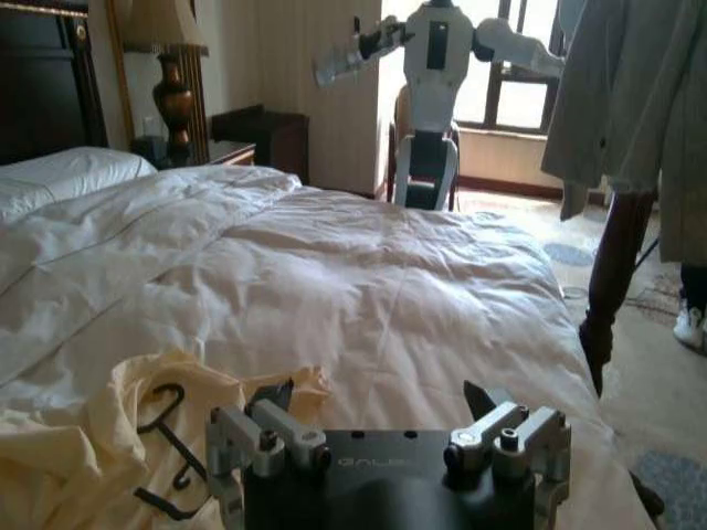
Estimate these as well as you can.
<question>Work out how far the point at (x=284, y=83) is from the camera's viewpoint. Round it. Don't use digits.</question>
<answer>three hundred thirty-two centimetres</answer>
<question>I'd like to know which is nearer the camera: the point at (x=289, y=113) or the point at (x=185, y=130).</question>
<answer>the point at (x=185, y=130)</answer>
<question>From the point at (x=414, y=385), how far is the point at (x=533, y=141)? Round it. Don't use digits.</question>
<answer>three hundred seventy-five centimetres</answer>
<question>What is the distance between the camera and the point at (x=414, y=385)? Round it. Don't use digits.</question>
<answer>sixty-six centimetres</answer>
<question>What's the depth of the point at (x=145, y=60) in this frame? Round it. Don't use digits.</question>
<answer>two hundred twelve centimetres</answer>
